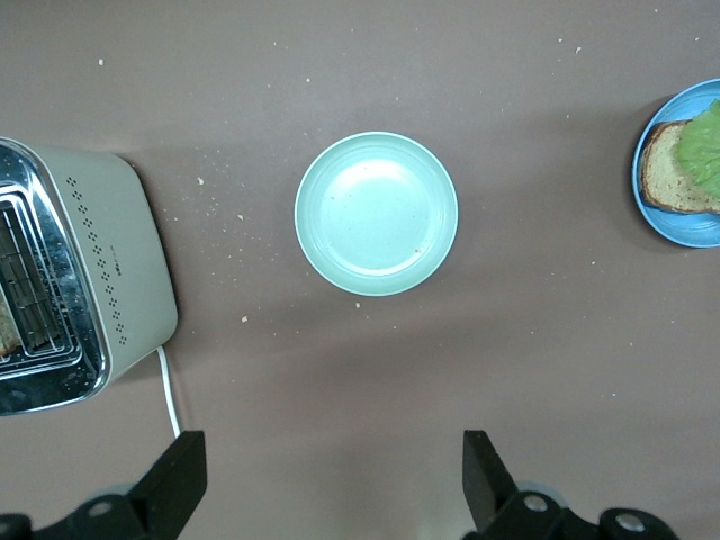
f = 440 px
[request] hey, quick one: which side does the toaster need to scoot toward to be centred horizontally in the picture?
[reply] right
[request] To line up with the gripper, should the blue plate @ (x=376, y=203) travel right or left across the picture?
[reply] left
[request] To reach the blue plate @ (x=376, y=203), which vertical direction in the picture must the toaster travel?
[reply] up
